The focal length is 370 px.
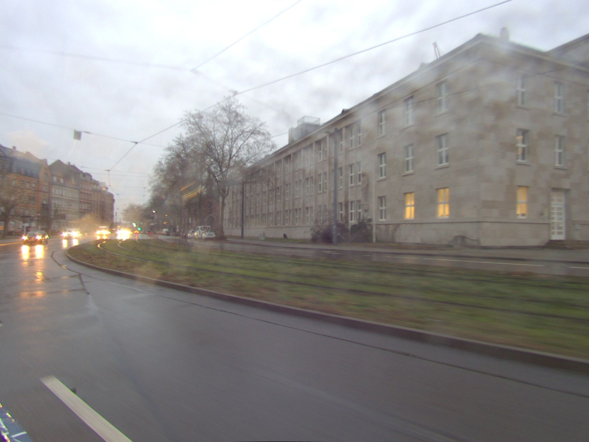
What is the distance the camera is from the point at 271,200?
57.3m

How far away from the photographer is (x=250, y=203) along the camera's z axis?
66.5 m

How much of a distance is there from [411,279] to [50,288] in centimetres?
931

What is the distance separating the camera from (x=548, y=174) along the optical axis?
2451 cm

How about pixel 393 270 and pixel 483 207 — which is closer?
pixel 393 270

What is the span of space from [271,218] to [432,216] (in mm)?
33274

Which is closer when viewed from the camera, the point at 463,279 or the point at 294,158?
the point at 463,279

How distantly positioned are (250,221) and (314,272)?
55.1m

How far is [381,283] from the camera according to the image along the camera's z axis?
376 inches

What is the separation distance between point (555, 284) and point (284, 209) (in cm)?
4289

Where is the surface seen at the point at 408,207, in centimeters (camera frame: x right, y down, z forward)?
(873, -97, 2859)

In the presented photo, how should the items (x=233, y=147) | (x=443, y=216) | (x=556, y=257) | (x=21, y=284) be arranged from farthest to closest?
(x=233, y=147) → (x=443, y=216) → (x=556, y=257) → (x=21, y=284)

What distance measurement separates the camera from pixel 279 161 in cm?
5324

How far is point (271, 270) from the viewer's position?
12309mm

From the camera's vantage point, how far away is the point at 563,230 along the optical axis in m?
25.5

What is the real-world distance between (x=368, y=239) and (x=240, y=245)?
1261 centimetres

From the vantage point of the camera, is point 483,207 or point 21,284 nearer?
point 21,284

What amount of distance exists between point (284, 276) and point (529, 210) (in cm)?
1996

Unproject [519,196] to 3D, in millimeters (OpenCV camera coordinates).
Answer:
(14114, -1513, 23616)

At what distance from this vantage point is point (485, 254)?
1887 cm

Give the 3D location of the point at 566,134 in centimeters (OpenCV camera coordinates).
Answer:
(1826, -562, 2540)

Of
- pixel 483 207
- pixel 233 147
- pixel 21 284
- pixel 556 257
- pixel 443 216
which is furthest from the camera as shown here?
pixel 233 147

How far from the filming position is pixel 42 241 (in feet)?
124
